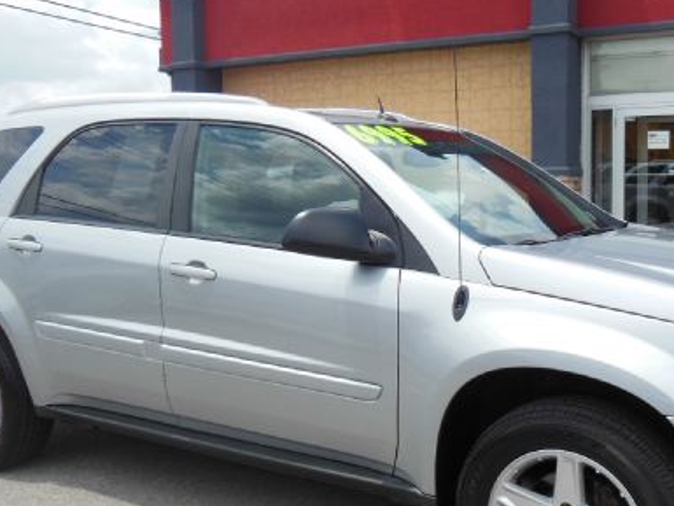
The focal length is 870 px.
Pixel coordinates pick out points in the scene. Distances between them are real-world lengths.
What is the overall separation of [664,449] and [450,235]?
991 mm

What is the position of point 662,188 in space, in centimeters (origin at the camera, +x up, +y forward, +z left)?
(91, 1178, -455)

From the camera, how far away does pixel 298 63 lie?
1442cm

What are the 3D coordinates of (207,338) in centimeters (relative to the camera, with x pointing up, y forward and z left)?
(-34, 349, 50)

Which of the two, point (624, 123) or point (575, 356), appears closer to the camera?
point (575, 356)

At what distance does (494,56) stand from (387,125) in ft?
31.1

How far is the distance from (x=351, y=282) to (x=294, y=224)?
289 millimetres

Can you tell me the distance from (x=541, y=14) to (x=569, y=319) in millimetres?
9912

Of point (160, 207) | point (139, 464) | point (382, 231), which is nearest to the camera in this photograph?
point (382, 231)

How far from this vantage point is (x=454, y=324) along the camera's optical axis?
9.46ft

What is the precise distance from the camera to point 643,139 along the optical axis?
1185 centimetres

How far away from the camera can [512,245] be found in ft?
9.97

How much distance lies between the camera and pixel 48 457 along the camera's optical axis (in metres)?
4.69

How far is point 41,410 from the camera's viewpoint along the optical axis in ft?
13.8

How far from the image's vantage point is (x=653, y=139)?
11762mm

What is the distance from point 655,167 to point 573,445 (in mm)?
10070

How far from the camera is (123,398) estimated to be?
153 inches

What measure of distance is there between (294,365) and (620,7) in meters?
10.0

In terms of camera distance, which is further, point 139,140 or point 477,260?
point 139,140

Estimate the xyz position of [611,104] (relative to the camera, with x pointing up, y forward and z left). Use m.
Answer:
(2.11, 12.00, -3.89)

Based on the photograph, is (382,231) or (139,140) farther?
(139,140)

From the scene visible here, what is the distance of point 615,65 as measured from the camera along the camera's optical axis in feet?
39.3

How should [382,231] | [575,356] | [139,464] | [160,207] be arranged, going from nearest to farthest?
[575,356]
[382,231]
[160,207]
[139,464]
